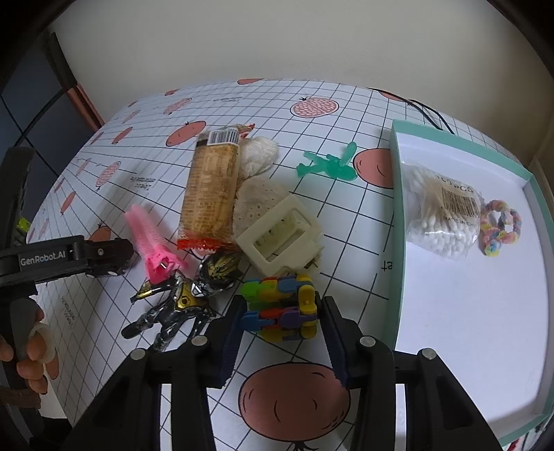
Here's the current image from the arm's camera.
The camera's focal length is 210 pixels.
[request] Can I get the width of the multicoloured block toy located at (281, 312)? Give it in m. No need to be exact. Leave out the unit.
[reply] 0.04
